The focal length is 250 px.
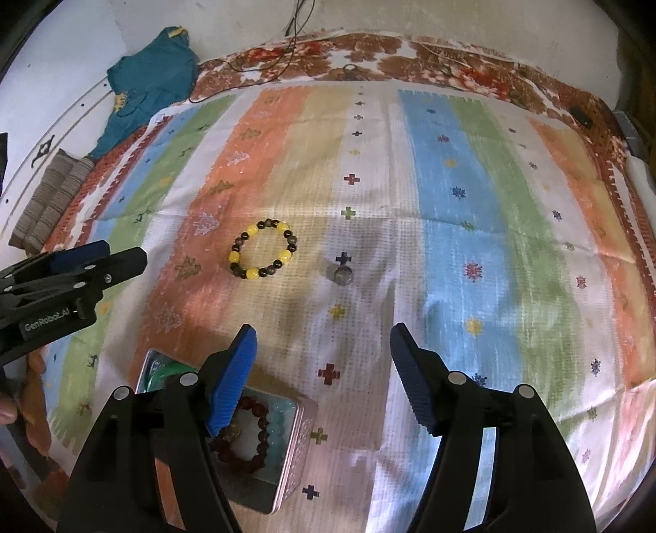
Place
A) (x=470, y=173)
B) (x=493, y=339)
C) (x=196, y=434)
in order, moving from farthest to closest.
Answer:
(x=470, y=173) → (x=493, y=339) → (x=196, y=434)

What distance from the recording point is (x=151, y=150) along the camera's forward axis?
45.1 centimetres

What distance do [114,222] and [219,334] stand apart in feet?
1.139

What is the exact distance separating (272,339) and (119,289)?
25.3 cm

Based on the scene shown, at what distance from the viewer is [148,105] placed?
529 millimetres

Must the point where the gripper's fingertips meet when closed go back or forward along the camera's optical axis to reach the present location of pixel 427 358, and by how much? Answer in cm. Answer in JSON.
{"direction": "back", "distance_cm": 4.5}

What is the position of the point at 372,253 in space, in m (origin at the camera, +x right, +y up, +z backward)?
(0.047, 0.016, -0.257)

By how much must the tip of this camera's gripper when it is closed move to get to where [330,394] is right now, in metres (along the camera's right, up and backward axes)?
(0.002, -0.072, -0.070)

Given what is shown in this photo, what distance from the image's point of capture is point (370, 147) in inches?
13.33

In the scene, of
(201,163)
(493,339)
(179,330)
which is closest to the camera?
(493,339)

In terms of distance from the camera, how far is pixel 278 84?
501 mm

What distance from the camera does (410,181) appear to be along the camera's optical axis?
29.9 cm

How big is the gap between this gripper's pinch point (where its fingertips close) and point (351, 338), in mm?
96

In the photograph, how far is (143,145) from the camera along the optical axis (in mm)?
480

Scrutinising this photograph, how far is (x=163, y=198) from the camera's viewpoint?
1.127ft

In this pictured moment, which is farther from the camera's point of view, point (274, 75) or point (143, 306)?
point (274, 75)

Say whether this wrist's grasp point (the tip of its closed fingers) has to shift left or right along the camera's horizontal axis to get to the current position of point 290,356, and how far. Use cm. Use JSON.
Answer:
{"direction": "left", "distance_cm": 3.5}

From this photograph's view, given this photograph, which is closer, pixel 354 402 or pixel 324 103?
pixel 354 402

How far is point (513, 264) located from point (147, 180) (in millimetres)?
614

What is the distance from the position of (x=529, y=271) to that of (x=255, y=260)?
32.1cm

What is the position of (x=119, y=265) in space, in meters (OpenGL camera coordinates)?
(-0.123, 0.002, -0.112)

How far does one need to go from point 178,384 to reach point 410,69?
0.749m

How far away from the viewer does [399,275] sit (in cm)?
24.3

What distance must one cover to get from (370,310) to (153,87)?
0.947 metres

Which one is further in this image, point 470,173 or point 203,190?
point 203,190

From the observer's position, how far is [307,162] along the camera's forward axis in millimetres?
336

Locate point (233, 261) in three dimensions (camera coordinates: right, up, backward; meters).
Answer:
(-0.107, 0.008, -0.274)
